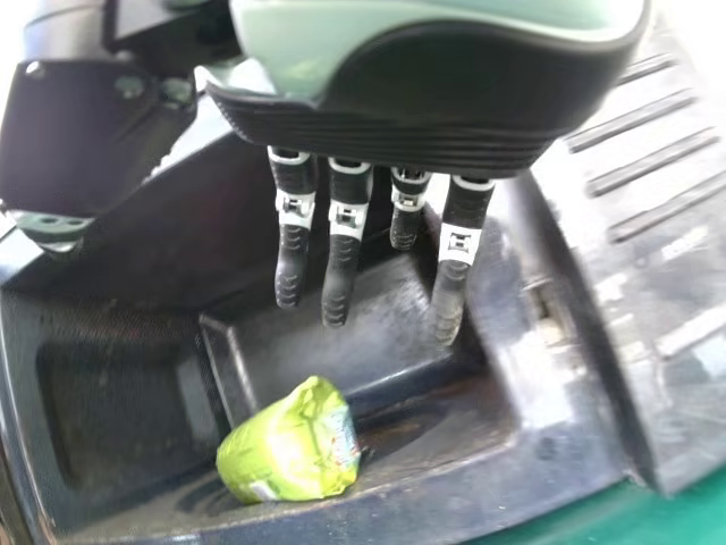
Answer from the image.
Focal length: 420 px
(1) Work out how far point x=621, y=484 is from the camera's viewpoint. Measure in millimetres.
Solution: ~138 millimetres.
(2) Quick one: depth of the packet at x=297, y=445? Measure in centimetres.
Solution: ~17.3 centimetres.
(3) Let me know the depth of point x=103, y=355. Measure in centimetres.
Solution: ~31.3 centimetres.
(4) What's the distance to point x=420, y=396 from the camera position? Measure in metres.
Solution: ~0.427 metres.
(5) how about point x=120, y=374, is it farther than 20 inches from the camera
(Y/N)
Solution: N.
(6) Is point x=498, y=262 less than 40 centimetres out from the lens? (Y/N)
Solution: Y.
